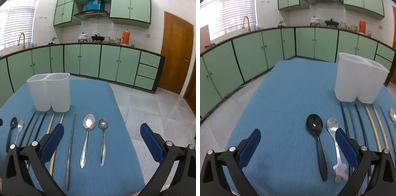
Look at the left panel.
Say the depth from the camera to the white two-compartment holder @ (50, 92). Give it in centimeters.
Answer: 26.7 cm
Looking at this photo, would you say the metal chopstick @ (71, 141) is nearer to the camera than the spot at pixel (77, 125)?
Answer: Yep
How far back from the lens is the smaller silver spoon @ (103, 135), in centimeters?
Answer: 23.8 cm
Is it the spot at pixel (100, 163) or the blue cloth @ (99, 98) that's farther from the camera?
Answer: The blue cloth @ (99, 98)
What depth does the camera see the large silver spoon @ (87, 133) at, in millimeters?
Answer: 240 mm
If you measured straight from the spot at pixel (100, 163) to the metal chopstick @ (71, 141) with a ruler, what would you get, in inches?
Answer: 3.6 in
